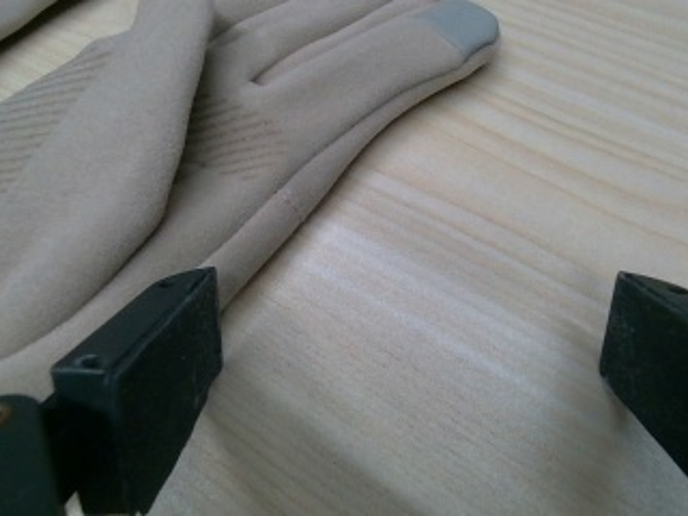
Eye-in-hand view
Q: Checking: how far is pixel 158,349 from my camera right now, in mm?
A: 66
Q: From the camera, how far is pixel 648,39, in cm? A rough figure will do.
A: 15
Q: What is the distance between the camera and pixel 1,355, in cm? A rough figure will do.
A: 9
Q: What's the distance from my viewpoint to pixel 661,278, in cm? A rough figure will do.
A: 11
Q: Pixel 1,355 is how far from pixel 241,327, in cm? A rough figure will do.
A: 5
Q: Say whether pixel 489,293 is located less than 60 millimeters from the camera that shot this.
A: no
